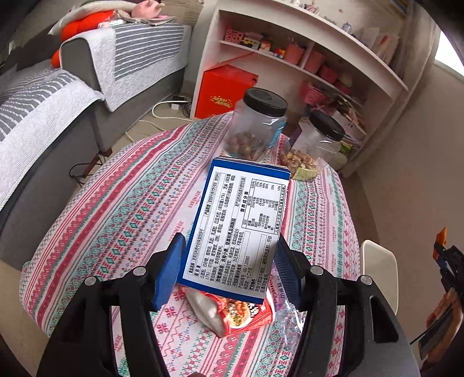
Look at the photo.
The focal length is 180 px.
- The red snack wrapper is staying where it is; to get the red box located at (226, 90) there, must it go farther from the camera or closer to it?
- closer
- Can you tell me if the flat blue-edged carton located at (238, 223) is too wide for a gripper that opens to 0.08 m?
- no
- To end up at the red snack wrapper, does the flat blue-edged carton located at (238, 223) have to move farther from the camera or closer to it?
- farther
